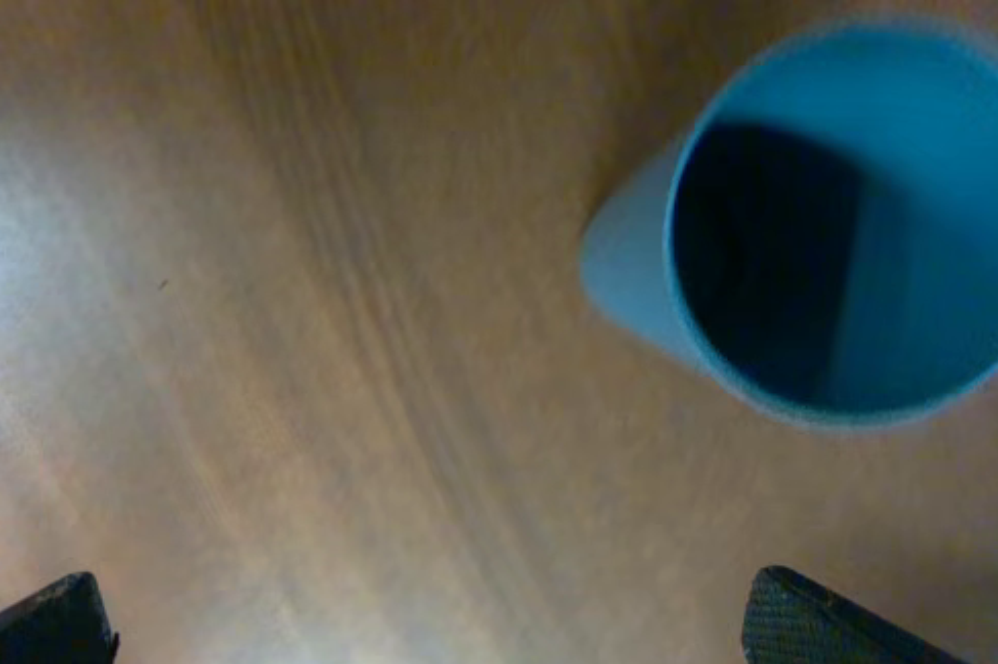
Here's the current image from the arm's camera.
At what distance from the camera does the blue cup appear (m)? Leave out the unit. -> 0.242
Relative to the gripper, how far over to the left or right is the blue cup (m)? -> 0.146 to the right
